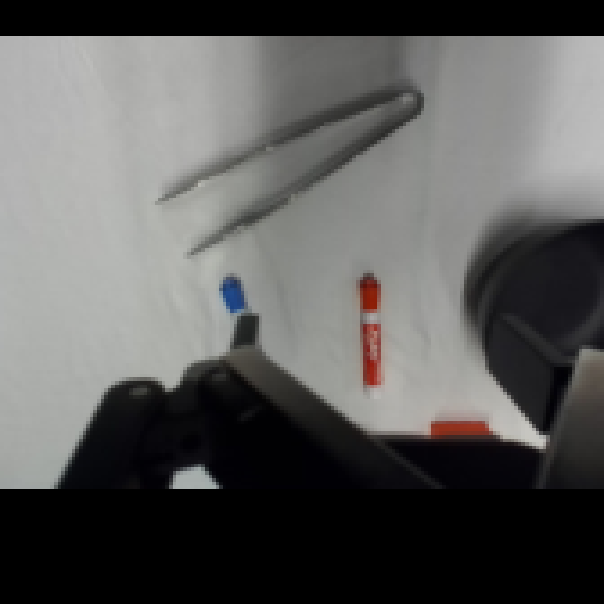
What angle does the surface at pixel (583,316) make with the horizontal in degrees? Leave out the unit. 3
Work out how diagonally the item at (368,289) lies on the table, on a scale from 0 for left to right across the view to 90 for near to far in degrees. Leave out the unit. 85
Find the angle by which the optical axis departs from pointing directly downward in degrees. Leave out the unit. 23
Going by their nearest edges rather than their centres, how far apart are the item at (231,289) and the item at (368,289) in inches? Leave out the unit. 4.3
